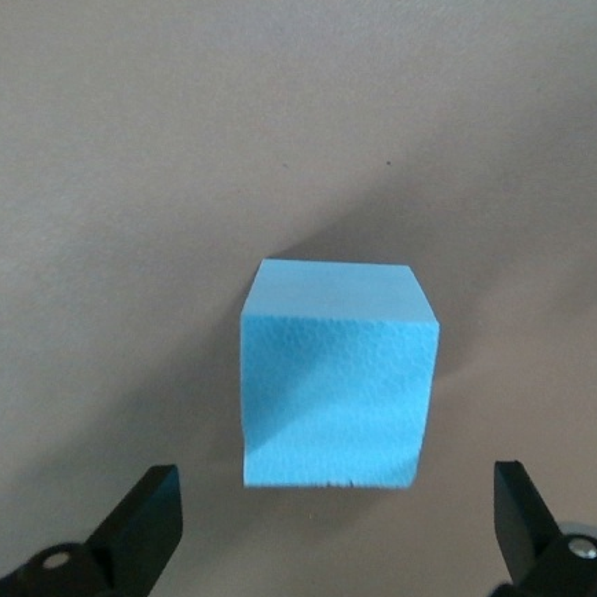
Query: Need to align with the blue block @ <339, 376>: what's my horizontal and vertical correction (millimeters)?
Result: Right: 1mm, then up: 32mm
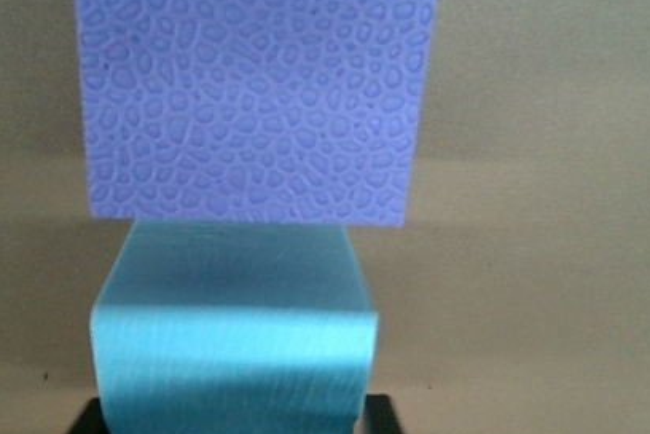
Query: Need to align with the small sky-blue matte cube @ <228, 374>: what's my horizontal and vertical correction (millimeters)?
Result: Left: 0mm, then up: 28mm
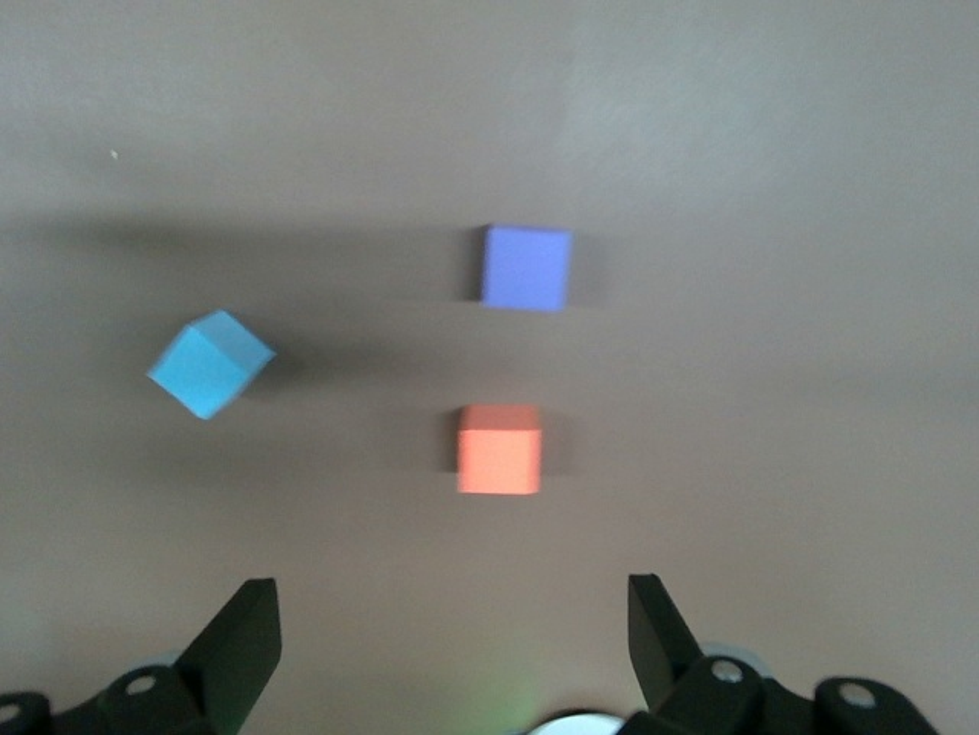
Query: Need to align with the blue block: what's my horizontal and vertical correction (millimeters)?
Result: Left: 218mm, then up: 28mm
